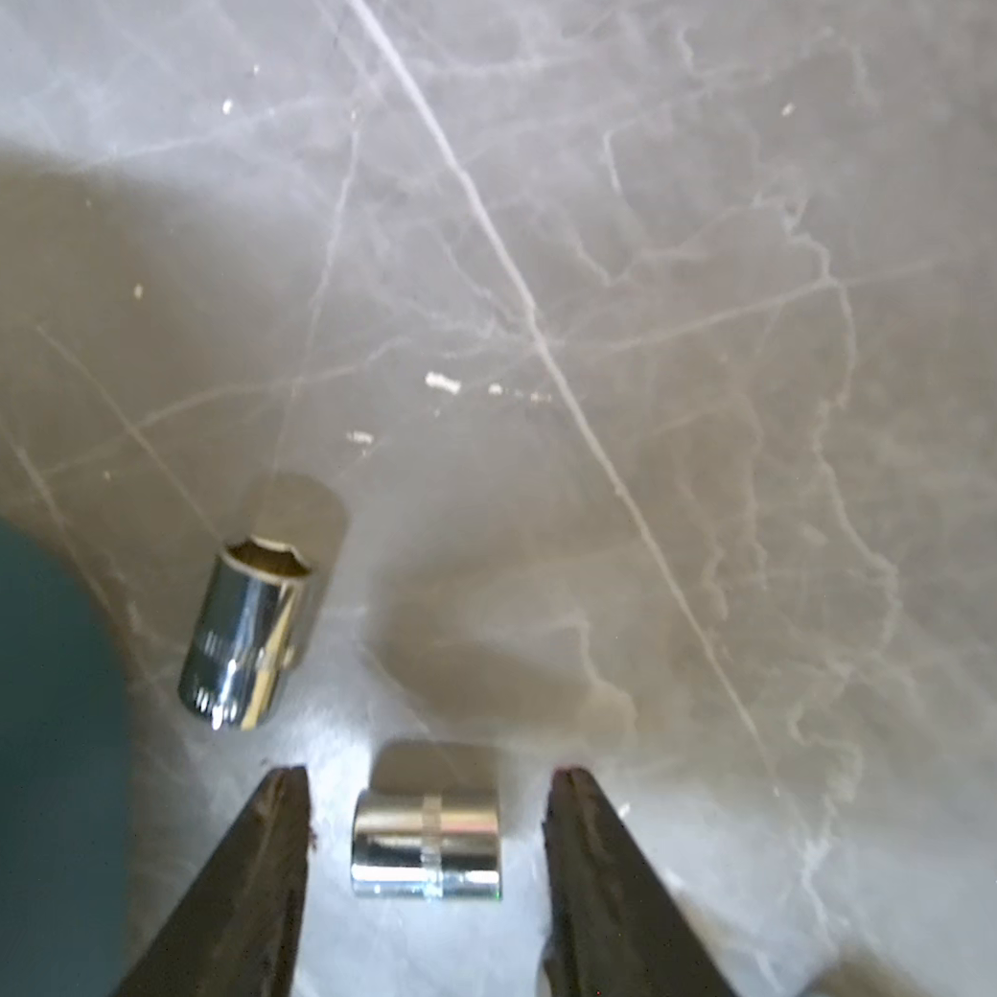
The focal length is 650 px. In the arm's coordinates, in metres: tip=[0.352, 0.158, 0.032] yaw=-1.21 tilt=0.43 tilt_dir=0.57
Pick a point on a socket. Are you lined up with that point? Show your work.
Socket: at (428, 844)
Going straight down, the gripper lands at: (423, 718)
Offset right in the picture ~ 0.002 m
Offset up in the picture ~ -0.018 m
Picture right, in the arm's axes = (cos(yaw), sin(yaw)) = (cos(-1.21), sin(-1.21)) = (0.353, -0.936)
Picture up, in the arm's axes = (-sin(yaw), cos(yaw)) = (0.936, 0.353)
Move = offset right * picture right + offset up * picture up = 0.002 * (0.353, -0.936) + (-0.018) * (0.936, 0.353) = (-0.016, -0.008) m
New position = tip + move = (0.352, 0.158) + (-0.016, -0.008) = (0.336, 0.150) m
Distance to move = sqrt((-0.016)**2 + (-0.008)**2) = 0.018 m
Lined up (within 0.02 m)? 0.018 < 0.02, so yes
